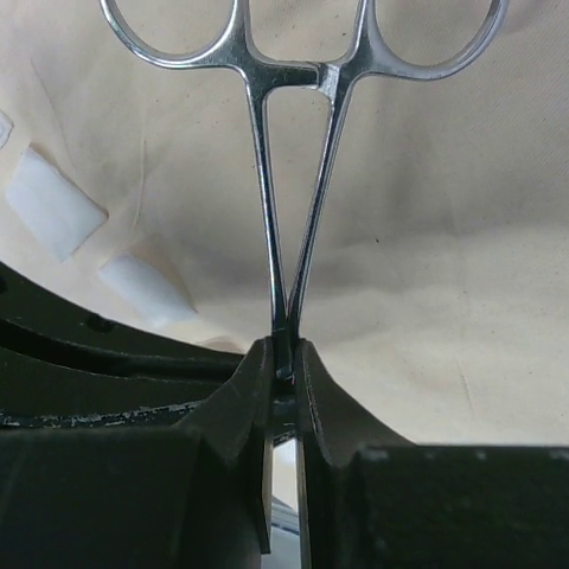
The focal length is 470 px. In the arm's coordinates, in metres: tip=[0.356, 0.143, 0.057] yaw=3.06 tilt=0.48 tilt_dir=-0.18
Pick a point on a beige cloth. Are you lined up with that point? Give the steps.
Beige cloth: pixel (484, 305)
Going straight down, the gripper lands at: (339, 263)
Offset right in the picture: about 0.052 m
Offset up in the picture: about 0.003 m
Picture right, in the arm's axes = (cos(yaw), sin(yaw)) = (cos(3.06), sin(3.06)) = (-0.997, 0.082)
Picture up, in the arm's axes = (-sin(yaw), cos(yaw)) = (-0.082, -0.997)
Move = offset right * picture right + offset up * picture up = 0.052 * (-0.997, 0.082) + 0.003 * (-0.082, -0.997) = (-0.052, 0.001) m
Goal = tip + move = (0.356, 0.143) + (-0.052, 0.001) = (0.304, 0.144) m
Distance to move = sqrt((-0.052)^2 + 0.001^2) = 0.052 m
Lined up (within 0.02 m)? 0.052 >= 0.02, so no
